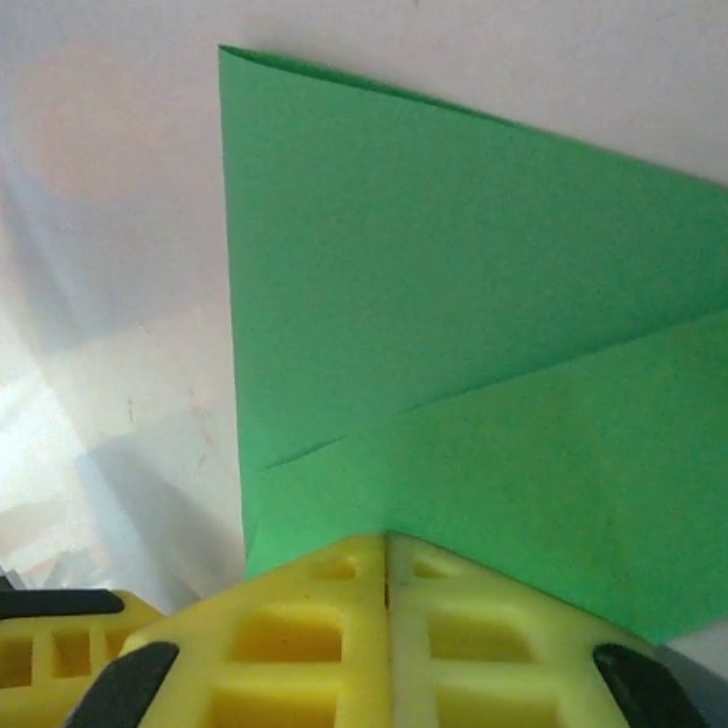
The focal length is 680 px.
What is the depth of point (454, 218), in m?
0.067
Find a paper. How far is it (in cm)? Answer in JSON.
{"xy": [666, 480], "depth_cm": 5.9}
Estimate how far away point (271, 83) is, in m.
0.082
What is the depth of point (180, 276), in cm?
12.0
